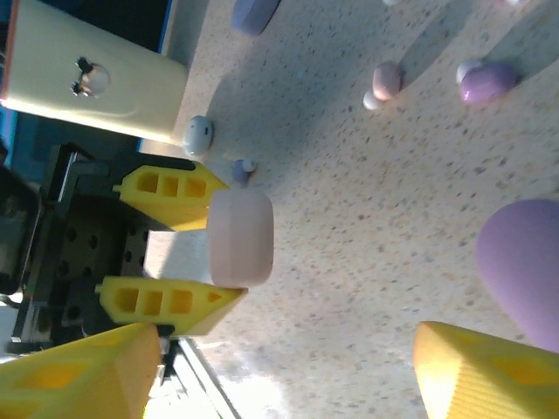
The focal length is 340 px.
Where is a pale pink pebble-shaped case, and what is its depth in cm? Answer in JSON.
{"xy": [240, 237], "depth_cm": 14.0}
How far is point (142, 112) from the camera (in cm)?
47.9
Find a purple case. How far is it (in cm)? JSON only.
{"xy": [524, 271], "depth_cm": 11.7}
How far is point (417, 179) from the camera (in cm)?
18.2
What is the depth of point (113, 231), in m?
0.188
